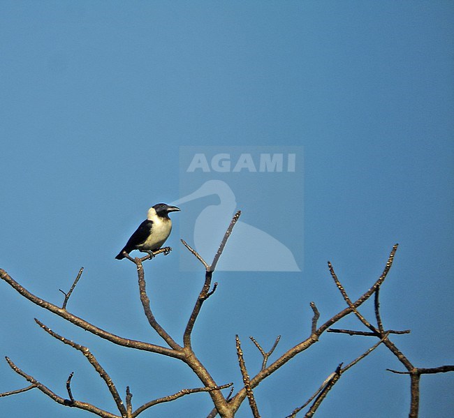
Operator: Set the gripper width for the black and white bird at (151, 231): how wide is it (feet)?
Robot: 0.4 ft
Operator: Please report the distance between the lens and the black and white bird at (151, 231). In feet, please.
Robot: 12.9 ft
